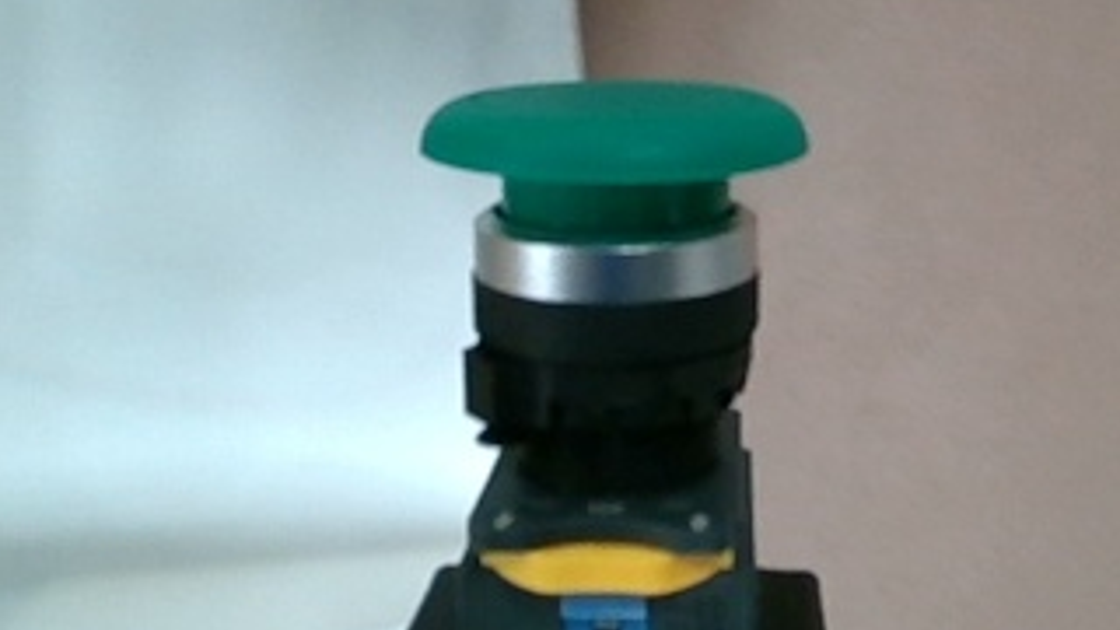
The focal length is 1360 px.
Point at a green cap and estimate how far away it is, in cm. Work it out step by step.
Pixel: (600, 159)
Endpoints: (432, 161), (792, 161)
Size in pixels = 792 - 432 = 360 px
Actual size ≈ 3.4 cm
Distance from the camera = focal length * actual size / size in pixels = 1360 * 3.4 / 360 = 12.8 cm
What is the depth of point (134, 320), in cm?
30.0
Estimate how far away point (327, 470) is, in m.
0.31
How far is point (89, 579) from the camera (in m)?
0.31
